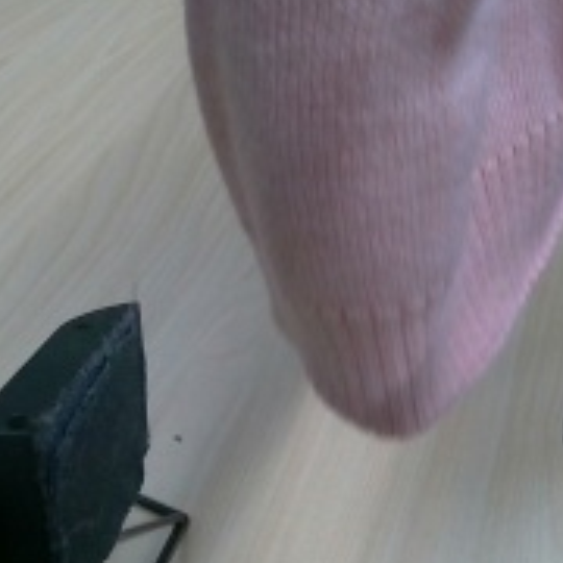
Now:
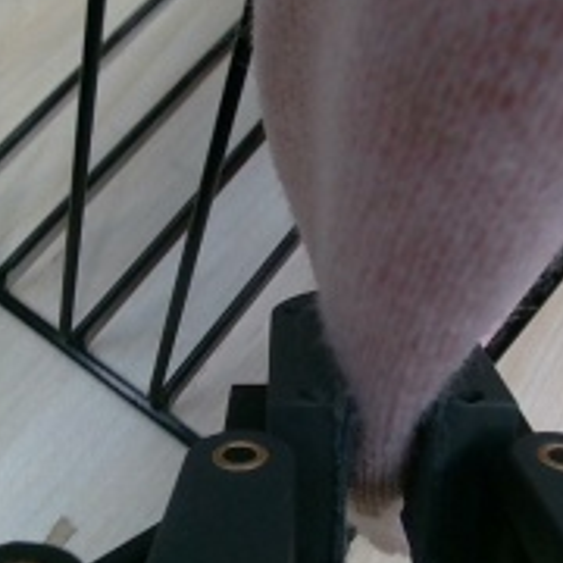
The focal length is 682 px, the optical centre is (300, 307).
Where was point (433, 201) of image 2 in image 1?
moved
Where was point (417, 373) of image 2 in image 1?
moved
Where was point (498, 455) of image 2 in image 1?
on the gripper
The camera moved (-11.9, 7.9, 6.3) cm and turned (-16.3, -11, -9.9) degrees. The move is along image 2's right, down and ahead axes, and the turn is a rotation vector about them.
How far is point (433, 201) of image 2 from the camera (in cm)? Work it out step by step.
In image 1: it moved, so can't triangulate
Depth by eye ≈ 6.5 cm
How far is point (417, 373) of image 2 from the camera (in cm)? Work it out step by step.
In image 1: it moved, so can't triangulate
Depth by eye ≈ 7.9 cm
